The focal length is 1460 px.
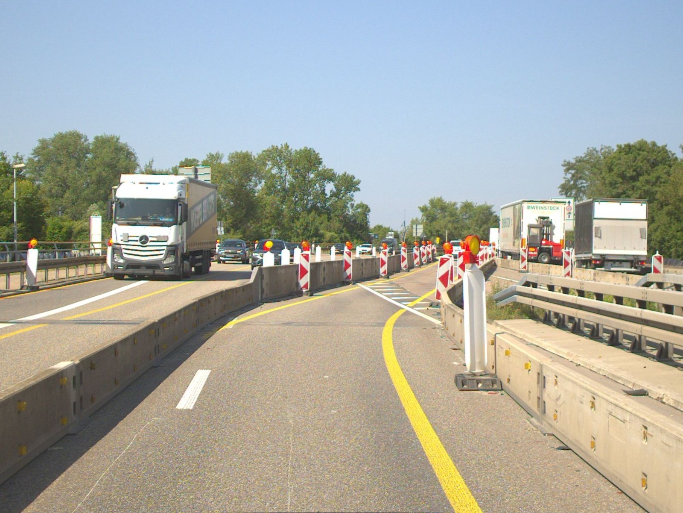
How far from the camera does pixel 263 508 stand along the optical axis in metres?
8.17

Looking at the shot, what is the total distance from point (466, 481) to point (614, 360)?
8663 mm

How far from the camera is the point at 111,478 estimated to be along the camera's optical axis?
30.4ft

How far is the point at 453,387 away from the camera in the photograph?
48.8ft

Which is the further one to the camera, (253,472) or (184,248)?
(184,248)

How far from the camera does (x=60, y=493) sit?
28.2ft

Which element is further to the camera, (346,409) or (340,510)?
(346,409)

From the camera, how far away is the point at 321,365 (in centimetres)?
1747

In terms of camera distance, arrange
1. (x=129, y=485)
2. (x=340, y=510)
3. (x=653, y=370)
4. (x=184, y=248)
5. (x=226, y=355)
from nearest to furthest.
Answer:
(x=340, y=510), (x=129, y=485), (x=653, y=370), (x=226, y=355), (x=184, y=248)

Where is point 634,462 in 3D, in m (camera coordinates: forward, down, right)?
(8.64, 1.20, 1.73)

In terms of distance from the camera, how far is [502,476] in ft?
31.1

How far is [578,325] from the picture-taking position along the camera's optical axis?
23792 mm

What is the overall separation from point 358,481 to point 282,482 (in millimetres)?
473

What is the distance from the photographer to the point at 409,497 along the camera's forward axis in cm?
865

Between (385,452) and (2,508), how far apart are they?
10.4 ft

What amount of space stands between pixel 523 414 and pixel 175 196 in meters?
42.1

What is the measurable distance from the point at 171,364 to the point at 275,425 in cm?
573

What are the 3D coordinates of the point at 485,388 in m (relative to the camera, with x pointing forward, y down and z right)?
(14.69, 1.31, 1.44)

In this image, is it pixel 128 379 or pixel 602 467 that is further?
pixel 128 379

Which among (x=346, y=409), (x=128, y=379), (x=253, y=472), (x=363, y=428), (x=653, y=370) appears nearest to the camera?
(x=253, y=472)

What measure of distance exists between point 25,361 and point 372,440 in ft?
25.5

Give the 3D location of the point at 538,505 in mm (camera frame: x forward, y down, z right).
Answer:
(8373, 1409, 1124)

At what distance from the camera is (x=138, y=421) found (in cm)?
1202
